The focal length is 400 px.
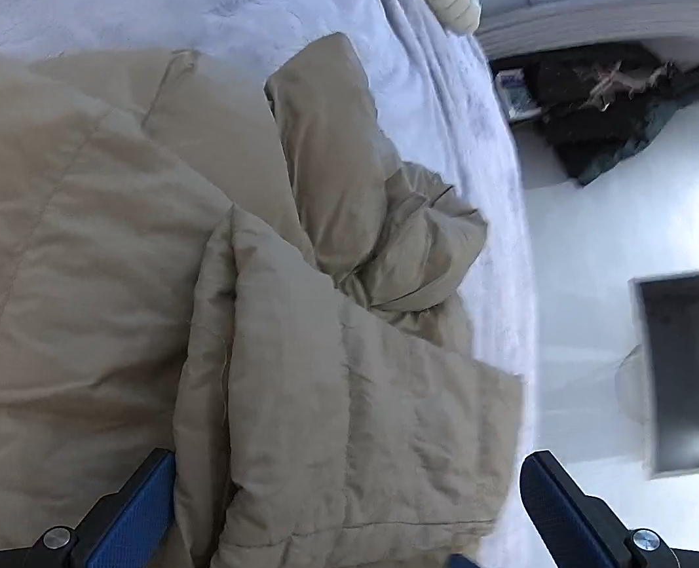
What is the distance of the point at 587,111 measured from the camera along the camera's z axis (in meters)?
1.40

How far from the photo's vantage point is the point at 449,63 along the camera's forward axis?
0.73 metres

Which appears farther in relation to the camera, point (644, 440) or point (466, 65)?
point (644, 440)

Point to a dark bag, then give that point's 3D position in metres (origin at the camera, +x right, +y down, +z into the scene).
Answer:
[608, 111], at (1.082, -0.768, 1.349)

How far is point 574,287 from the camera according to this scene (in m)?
1.49

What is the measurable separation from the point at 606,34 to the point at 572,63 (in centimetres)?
22.7

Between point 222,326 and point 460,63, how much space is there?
0.97 metres

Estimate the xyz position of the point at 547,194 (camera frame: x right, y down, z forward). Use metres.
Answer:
(0.922, -0.443, 1.710)

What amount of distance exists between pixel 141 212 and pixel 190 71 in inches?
2.54

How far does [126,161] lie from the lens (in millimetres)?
119

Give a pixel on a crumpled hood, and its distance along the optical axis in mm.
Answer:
(399, 236), 248 mm

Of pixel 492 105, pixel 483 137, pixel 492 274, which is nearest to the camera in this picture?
pixel 492 274

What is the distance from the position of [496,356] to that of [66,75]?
1.979 ft

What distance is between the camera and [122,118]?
0.12m

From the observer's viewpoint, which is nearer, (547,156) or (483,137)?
(483,137)

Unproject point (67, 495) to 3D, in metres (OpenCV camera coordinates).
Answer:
(-0.085, 0.060, 0.087)

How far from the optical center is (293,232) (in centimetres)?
18.2

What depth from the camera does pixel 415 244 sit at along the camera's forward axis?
0.27 meters

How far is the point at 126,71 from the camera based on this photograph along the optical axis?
12.0cm

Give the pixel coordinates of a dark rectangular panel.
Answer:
[694,373]
